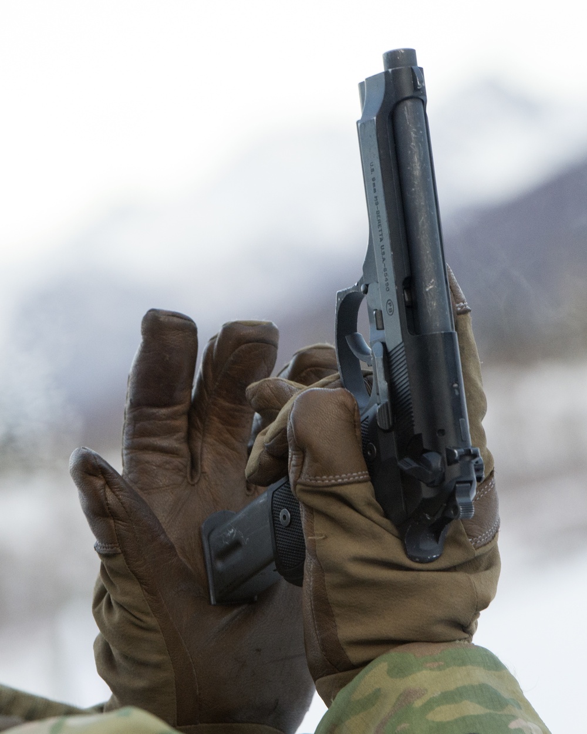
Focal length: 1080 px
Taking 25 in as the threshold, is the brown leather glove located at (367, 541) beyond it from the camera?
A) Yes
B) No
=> B) No
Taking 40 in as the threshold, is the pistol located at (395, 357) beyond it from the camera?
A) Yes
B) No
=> B) No
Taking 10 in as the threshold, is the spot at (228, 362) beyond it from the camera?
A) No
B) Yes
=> B) Yes
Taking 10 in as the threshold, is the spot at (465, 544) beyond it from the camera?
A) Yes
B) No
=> A) Yes
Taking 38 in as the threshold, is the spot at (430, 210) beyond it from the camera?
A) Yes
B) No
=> B) No
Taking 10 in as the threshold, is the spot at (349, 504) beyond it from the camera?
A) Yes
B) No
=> A) Yes
